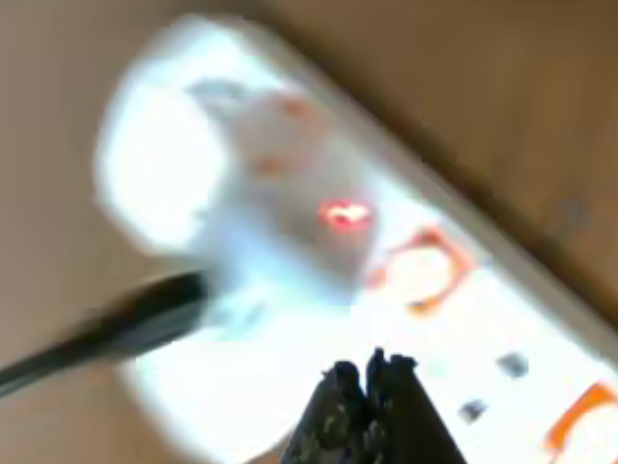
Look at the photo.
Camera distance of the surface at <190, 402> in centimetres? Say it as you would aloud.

nineteen centimetres

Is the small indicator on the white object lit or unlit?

The indicator is lit.

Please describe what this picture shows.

A blurry close-up shows a white object resembling a power strip, with orange markings and a plug-like piece attached to a black cable, on a brown surface, with dark gripper tips at the bottom edge.

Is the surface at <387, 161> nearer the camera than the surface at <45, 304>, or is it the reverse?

the surface at <387, 161>

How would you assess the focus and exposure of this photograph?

The photograph is out of focus, and its white areas are overexposed.

